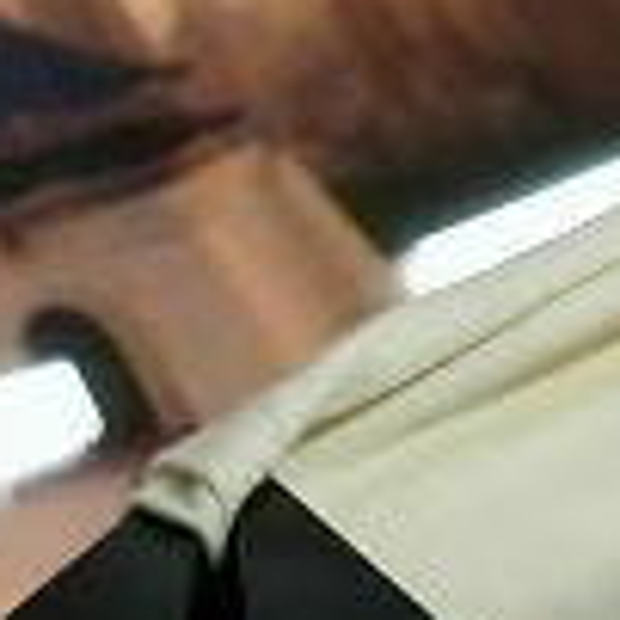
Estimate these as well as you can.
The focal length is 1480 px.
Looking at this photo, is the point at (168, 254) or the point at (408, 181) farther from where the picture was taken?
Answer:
The point at (408, 181)
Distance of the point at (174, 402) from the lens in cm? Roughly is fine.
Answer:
63 centimetres
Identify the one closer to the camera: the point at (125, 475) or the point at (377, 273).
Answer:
The point at (125, 475)
